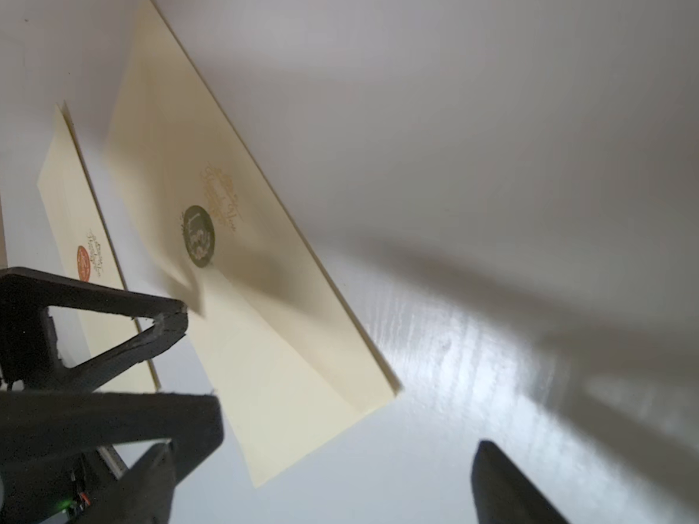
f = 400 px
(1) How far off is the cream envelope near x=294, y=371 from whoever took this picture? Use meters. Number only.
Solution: 0.169
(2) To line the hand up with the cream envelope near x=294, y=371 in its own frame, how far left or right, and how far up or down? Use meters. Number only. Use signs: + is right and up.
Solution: [-0.011, -0.033]
